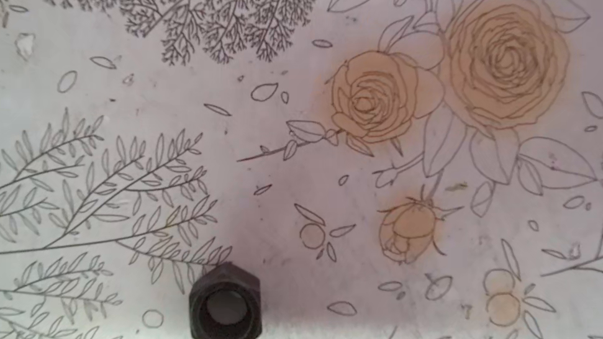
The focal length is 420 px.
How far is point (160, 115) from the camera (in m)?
0.129
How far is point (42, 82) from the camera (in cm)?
12.8
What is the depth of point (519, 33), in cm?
12.9
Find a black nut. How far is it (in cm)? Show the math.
Position in the image: (225, 293)
Endpoints: (189, 309), (261, 309)
Size in pixels = 261 - 189 = 72 px
True size ≈ 2.1 cm
Depth = focal length * true size / size in pixels = 420 * 2.1 / 72 = 12.2 cm
